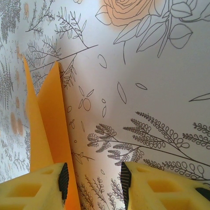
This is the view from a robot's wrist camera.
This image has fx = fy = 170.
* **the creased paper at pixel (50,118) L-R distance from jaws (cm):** left 3.9
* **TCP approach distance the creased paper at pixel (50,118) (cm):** 6.5
